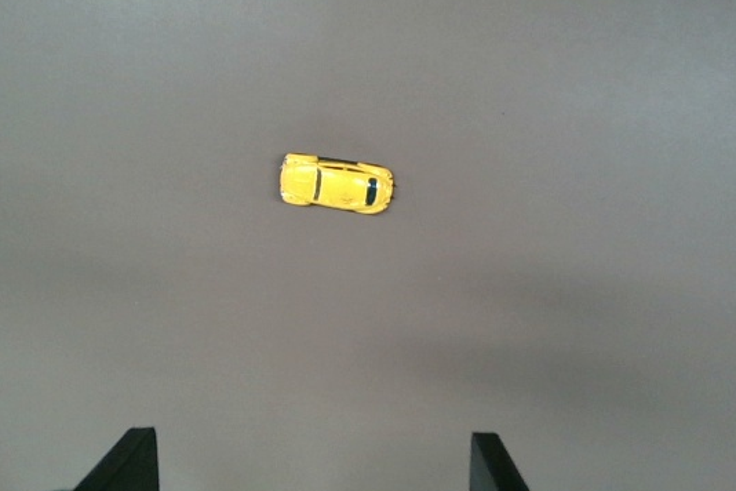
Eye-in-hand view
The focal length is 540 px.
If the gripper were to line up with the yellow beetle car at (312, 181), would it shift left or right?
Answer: Going by the photo, left.
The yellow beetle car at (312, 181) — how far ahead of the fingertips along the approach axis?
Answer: 0.339 meters or so.
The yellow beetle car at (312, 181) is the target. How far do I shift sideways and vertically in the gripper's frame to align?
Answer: Go 0.024 meters left and 0.083 meters up.
